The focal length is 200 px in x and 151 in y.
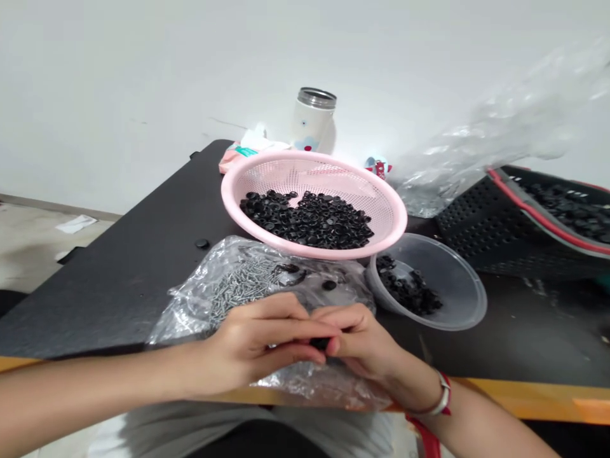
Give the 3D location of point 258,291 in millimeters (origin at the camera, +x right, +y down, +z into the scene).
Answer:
(-62, 110, 272)

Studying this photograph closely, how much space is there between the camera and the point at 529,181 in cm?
39.2

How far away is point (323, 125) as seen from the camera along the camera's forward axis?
0.388 m

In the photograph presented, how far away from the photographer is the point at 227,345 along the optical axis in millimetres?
142

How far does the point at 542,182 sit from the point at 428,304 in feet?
1.392

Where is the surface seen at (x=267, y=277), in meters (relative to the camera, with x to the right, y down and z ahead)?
(-0.054, 0.094, 0.296)

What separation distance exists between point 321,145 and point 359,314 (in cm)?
43.9

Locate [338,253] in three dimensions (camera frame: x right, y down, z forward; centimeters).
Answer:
(4.1, 3.8, 24.0)

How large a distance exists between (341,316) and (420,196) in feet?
1.567

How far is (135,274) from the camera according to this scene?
263 millimetres

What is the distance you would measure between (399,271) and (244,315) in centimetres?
28.8

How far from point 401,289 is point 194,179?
0.448 m

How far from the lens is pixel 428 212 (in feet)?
1.567

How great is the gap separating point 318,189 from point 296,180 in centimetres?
6.3

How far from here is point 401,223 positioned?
0.997ft

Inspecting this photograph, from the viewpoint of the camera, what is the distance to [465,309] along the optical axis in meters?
0.266

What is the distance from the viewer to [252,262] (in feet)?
0.994

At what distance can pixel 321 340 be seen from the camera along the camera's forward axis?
0.160m
